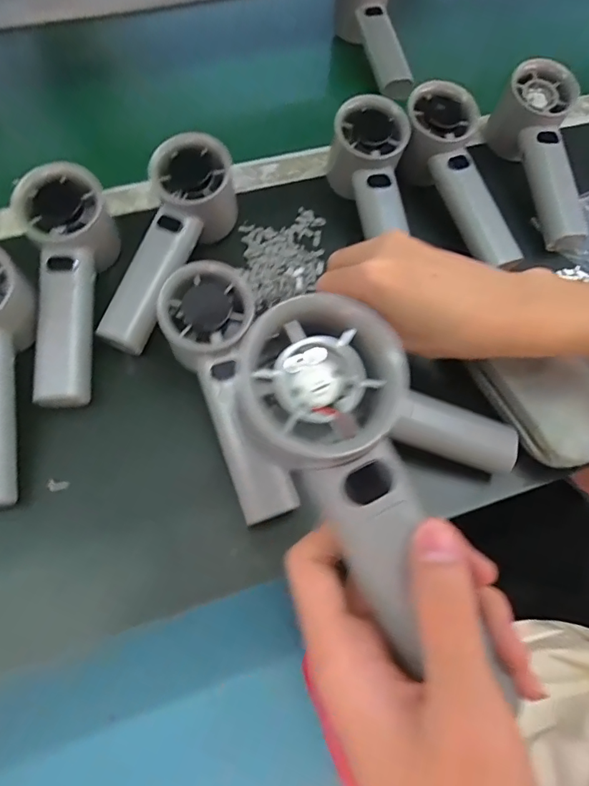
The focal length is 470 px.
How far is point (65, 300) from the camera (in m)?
0.299
